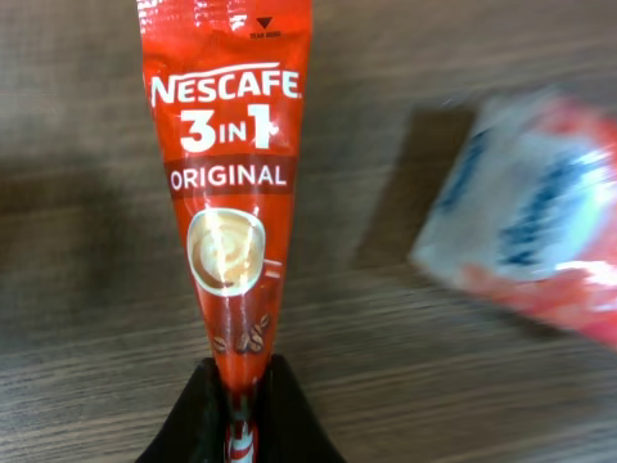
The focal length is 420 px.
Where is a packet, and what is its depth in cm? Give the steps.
Pixel: (537, 238)
Endpoints: (531, 316), (606, 118)
Size in the image = sqrt((606 - 531)^2 + (316 - 118)^2) = 212 px
Real size: about 5.1 cm
Distance = focal length * real size / size in the image = 420 * 5.1 / 212 = 10.1 cm
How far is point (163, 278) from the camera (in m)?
0.125
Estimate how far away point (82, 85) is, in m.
0.116
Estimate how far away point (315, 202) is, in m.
0.127
